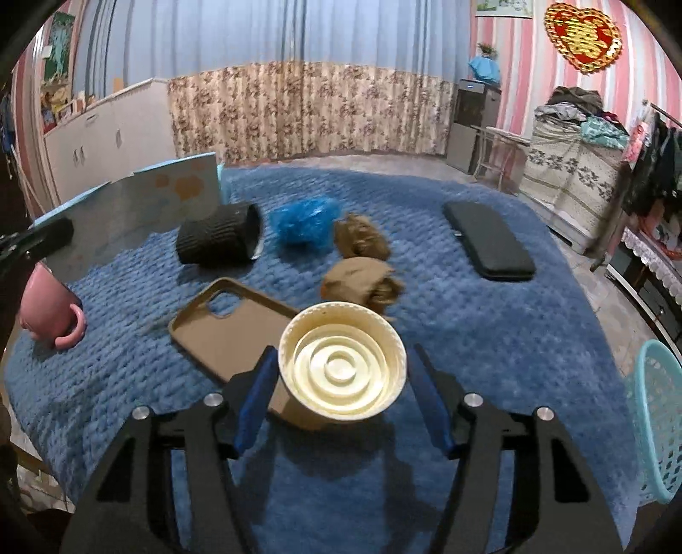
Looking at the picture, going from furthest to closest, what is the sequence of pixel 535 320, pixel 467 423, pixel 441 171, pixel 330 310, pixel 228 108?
pixel 441 171 → pixel 228 108 → pixel 535 320 → pixel 330 310 → pixel 467 423

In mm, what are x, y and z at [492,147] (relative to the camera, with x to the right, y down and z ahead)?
(1485, -1309, 2043)

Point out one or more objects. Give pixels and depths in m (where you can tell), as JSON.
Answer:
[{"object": "phone case", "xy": [226, 327], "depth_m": 0.189}, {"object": "cream lid", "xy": [341, 362], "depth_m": 0.123}, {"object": "teal basket", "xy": [658, 425]}]

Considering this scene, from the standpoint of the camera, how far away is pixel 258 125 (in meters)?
1.898

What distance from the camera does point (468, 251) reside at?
27.7 centimetres

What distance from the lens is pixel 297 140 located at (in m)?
2.139

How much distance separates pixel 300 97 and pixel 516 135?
201.9 cm

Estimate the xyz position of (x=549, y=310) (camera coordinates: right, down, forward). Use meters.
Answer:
(0.213, 0.031, 0.207)

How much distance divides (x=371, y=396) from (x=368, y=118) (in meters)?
2.679

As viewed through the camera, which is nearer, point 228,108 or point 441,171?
point 228,108

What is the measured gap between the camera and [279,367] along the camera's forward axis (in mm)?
107

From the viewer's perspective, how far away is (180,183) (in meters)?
0.146

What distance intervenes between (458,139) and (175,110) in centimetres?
271.8

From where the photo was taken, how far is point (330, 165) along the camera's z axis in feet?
7.054

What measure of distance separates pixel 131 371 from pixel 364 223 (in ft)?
0.794

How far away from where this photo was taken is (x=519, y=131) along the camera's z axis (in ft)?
6.006

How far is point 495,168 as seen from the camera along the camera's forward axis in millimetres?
2051

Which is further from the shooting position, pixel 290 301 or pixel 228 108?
pixel 228 108
